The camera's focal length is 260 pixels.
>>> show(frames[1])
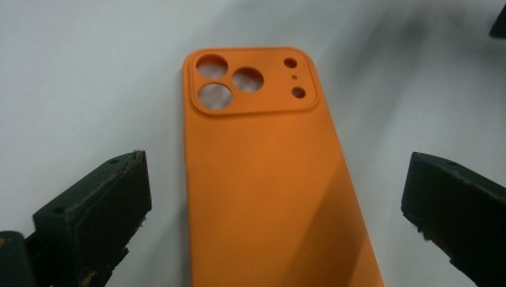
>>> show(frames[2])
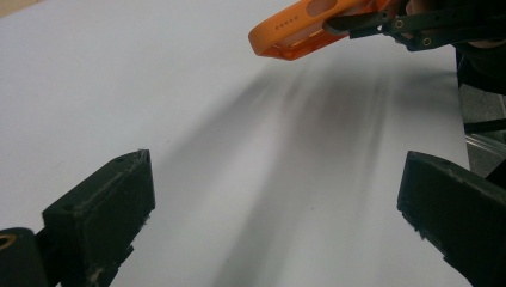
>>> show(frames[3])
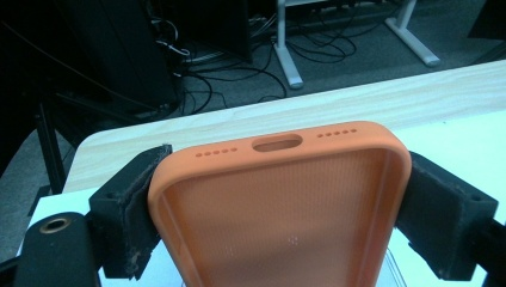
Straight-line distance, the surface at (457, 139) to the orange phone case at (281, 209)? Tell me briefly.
The distance from the surface at (457, 139) to the orange phone case at (281, 209) is 9.7 in.

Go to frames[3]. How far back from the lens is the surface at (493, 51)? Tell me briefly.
The surface at (493, 51) is at a depth of 44.5 in.

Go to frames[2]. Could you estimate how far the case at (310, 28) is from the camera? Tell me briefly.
Seen from the camera, the case at (310, 28) lies at a depth of 7.2 in.

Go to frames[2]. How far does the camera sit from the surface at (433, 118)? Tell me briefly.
The surface at (433, 118) has a depth from the camera of 11.1 in.

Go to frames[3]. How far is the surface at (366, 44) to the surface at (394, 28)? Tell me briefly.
The distance of the surface at (366, 44) from the surface at (394, 28) is about 8.9 in.

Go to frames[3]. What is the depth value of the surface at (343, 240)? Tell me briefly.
Looking through the camera, the surface at (343, 240) is about 3.8 in away.

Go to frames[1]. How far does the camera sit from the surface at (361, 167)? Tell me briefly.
The range from the camera to the surface at (361, 167) is 5.4 in.

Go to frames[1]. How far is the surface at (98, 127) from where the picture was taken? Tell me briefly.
The distance between the lens and the surface at (98, 127) is 5.1 in.

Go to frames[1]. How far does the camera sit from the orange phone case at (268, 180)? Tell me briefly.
Along the camera's viewing axis, the orange phone case at (268, 180) is 4.6 in out.

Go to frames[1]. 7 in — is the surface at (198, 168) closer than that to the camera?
Yes

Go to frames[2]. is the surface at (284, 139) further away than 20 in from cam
No

